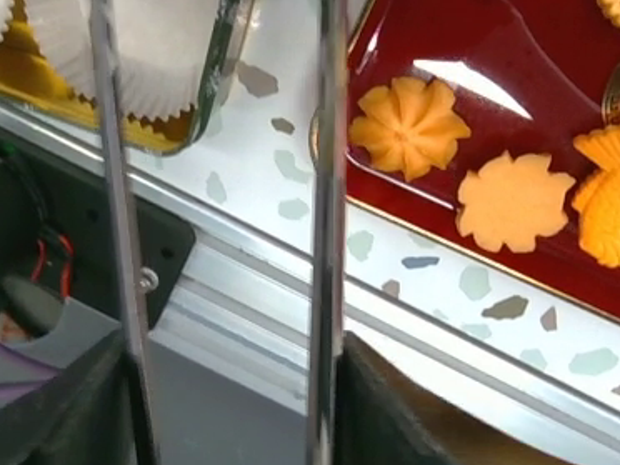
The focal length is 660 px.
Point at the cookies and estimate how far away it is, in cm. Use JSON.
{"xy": [527, 174], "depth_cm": 24.9}
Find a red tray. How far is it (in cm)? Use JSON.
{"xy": [475, 7], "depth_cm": 23.4}
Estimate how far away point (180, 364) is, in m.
0.362
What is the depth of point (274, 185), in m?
0.295
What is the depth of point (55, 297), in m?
0.352
